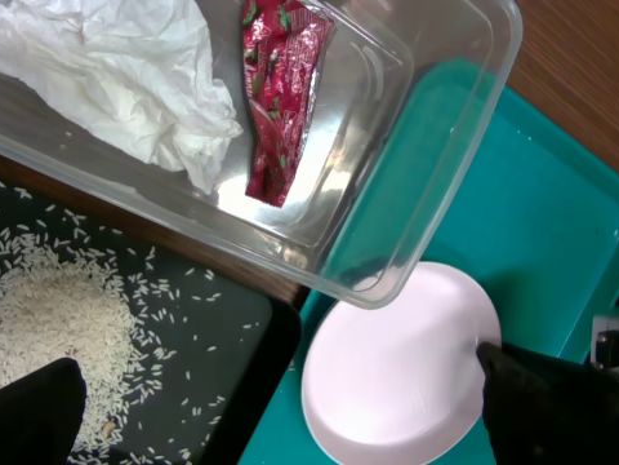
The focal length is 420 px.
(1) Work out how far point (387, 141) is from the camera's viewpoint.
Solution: about 33 cm
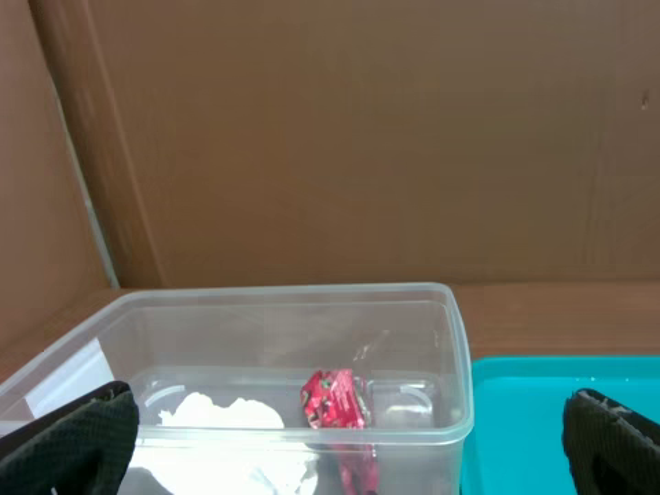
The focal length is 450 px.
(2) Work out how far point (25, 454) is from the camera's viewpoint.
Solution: about 7 cm
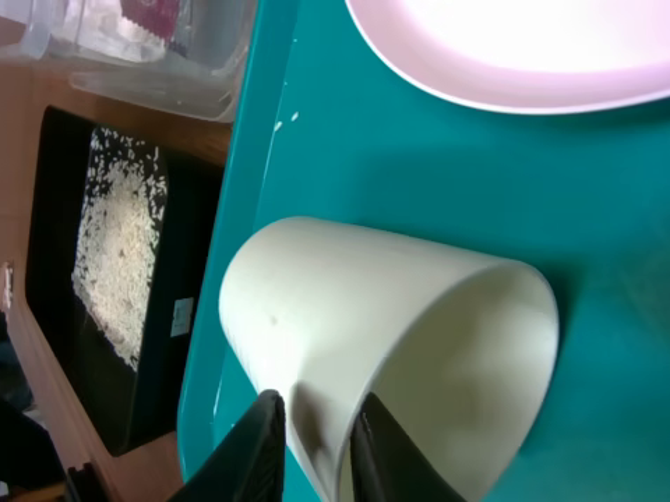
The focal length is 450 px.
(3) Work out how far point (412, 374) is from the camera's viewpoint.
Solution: about 15 cm
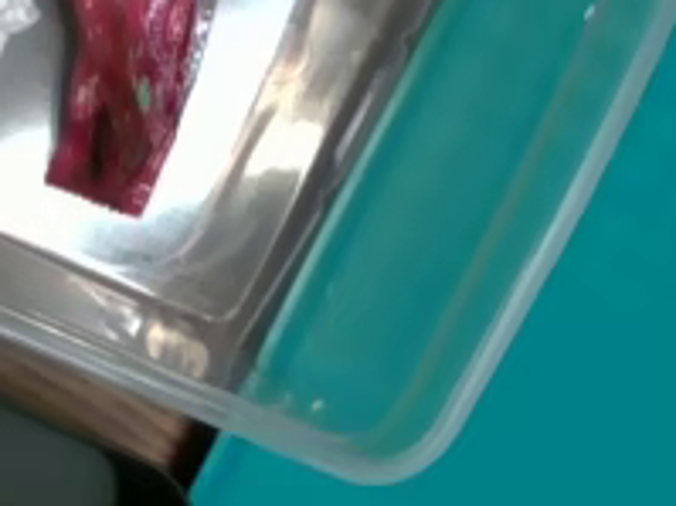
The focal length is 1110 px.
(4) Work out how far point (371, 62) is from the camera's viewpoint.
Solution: about 33 cm
